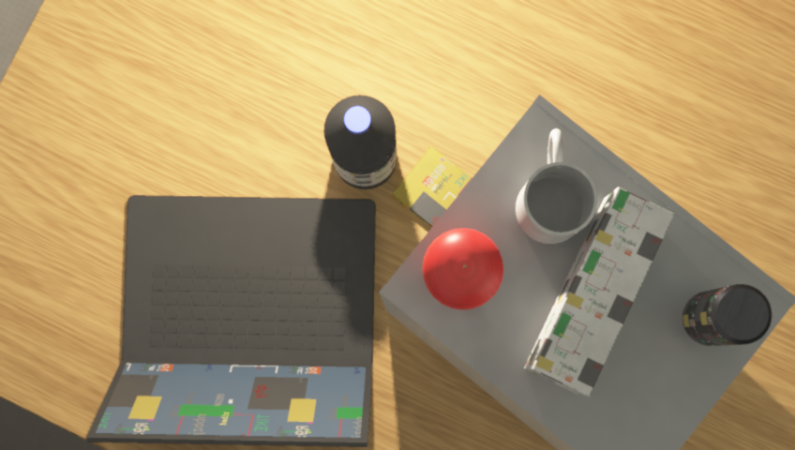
**Question:** depth of the laptop at <245, 322> relative to the mug at <556, 198>, how much more
A: 1.7 ft
B: 9.2 ft
C: 3.0 ft
D: 5.3 ft
**Answer:** A

**Question:** How far is the can at <727, 316> from me, looking through this camera?
A: 3.9 ft
B: 2.7 ft
**Answer:** A

**Question:** Estimate how far the can at <727, 316> lies from the spot at <333, 265> in the physical scene.
A: 5.0 ft
B: 3.6 ft
C: 2.6 ft
**Answer:** C

**Question:** Where along the depth axis is the spot at <311, 226>, counting from the camera?
A: 3.4 ft
B: 11.1 ft
C: 6.2 ft
D: 19.9 ft
**Answer:** C

**Question:** From this vantage point, how far off is the spot at <769, 46>?
A: 10.7 ft
B: 6.3 ft
**Answer:** B

